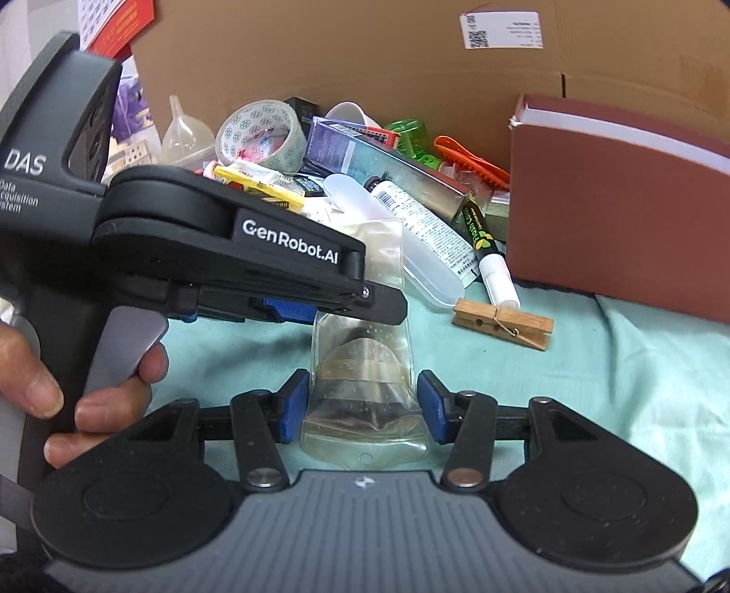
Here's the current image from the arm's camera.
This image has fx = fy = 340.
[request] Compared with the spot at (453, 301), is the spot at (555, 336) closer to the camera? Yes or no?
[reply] Yes.
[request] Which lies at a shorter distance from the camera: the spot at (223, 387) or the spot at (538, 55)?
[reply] spot at (223, 387)
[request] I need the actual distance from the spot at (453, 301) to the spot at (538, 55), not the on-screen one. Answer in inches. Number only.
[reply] 9.6
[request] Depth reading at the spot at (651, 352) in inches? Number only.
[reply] 5.3
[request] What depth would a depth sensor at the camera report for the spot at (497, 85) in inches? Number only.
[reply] 9.9
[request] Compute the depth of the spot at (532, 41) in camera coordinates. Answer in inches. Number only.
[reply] 8.2
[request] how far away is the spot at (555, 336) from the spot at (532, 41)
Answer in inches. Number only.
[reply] 10.2
